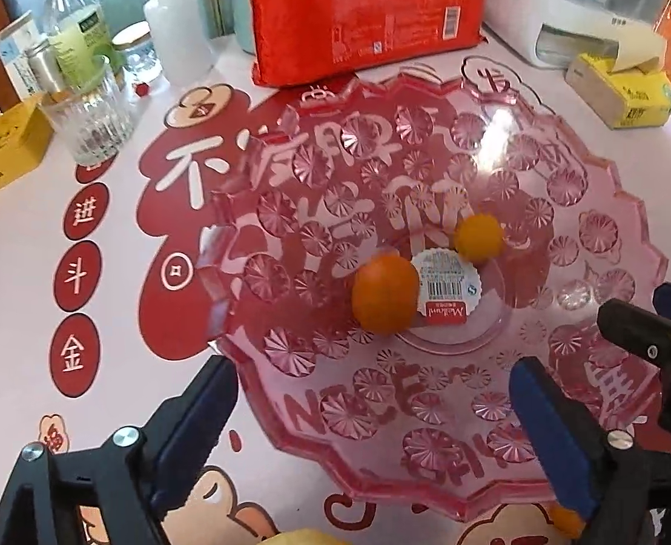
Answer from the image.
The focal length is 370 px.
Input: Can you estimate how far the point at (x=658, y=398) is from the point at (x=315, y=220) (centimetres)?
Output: about 29.2 centimetres
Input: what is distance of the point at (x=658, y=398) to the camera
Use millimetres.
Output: about 191 millimetres
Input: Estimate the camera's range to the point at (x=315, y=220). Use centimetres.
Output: about 24.1 centimetres
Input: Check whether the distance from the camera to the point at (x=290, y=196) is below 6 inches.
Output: nope
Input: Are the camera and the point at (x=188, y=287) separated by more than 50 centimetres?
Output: nope
